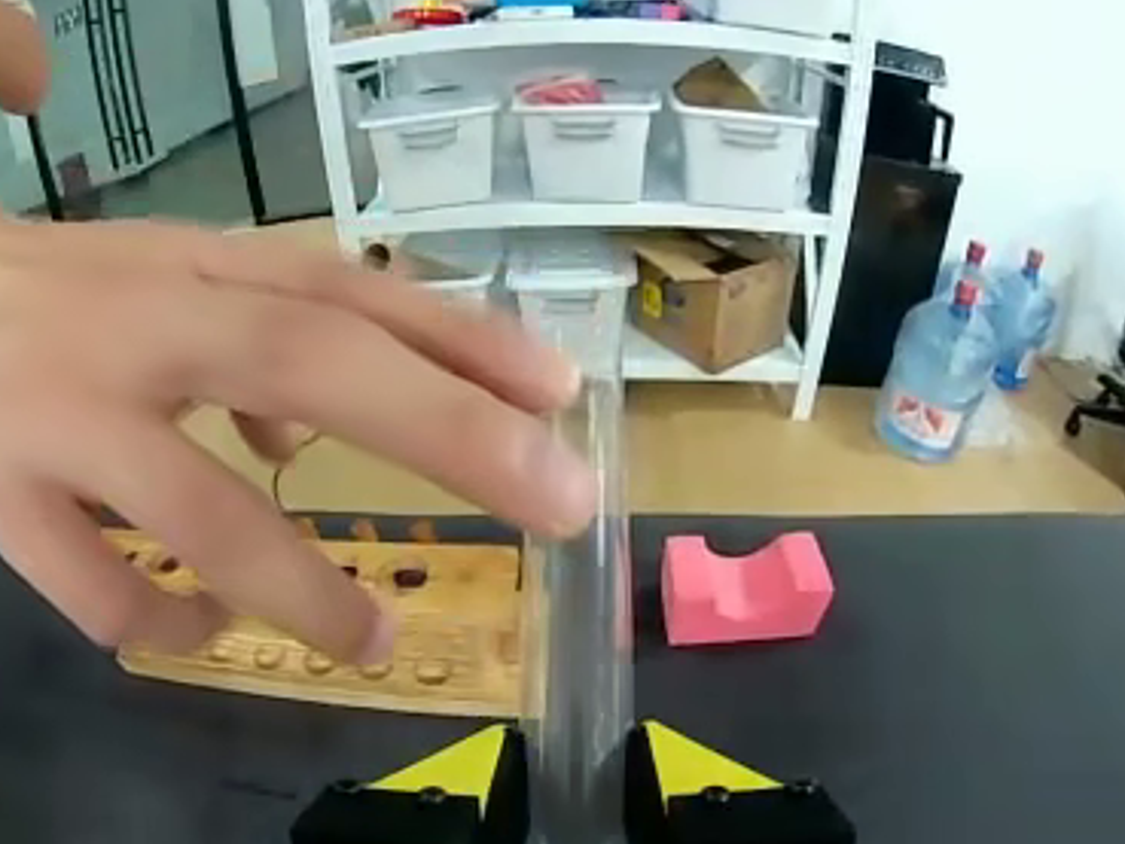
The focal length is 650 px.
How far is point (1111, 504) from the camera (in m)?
1.458
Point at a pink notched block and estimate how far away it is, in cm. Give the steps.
Position in the image: (751, 586)
Endpoints: (746, 554), (748, 642)
Apparent span = sqrt((748 - 746)**2 + (642 - 554)**2) = 88 px
Physical span ~ 4.6 cm
Distance = focal length * physical span / apparent span = 650 * 4.6 / 88 = 34.0 cm
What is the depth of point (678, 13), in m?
1.040
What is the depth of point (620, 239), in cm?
157.3
